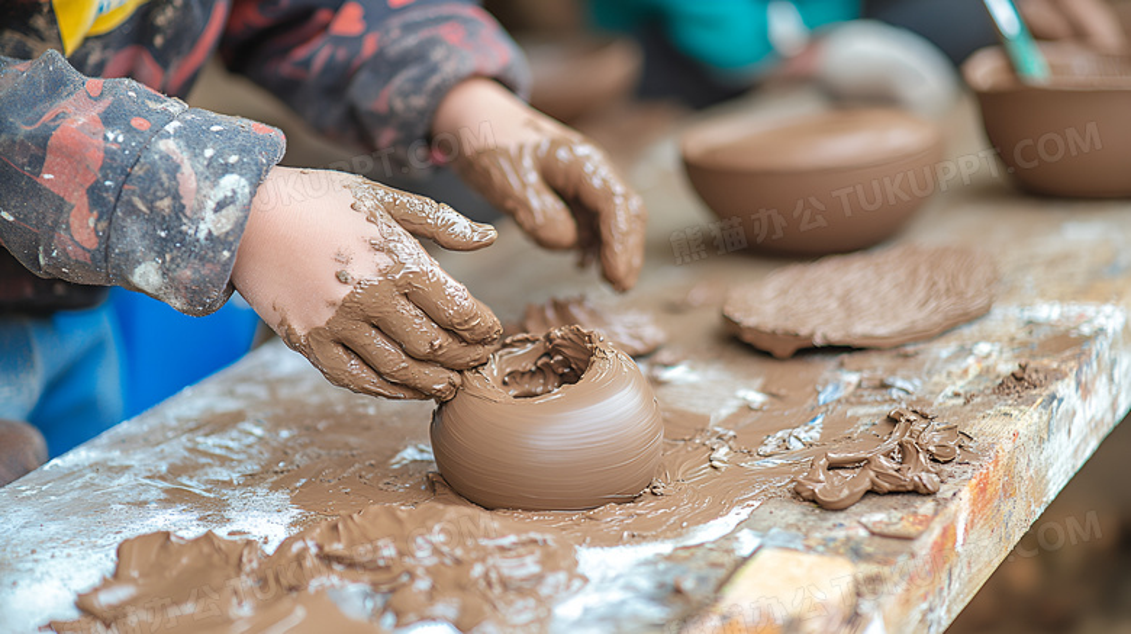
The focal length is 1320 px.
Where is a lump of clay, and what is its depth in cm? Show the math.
Location: (862, 301)
Edges: (725, 318), (995, 280)
Size in the image = sqrt((995 - 725)^2 + (318 - 280)^2) = 273 px
Actual size ≈ 16.0 cm
Depth = focal length * actual size / size in the image = 1320 * 16.0 / 273 = 77.4 cm
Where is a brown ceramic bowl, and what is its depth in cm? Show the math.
Location: (815, 176)
Edges: (690, 179), (934, 173)
Size in the image = sqrt((934 - 690)^2 + (179 - 173)^2) = 244 px
Actual size ≈ 16.0 cm
Depth = focal length * actual size / size in the image = 1320 * 16.0 / 244 = 86.6 cm
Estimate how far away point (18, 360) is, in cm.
74.0
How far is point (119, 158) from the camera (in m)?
0.601
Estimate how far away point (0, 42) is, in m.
0.677
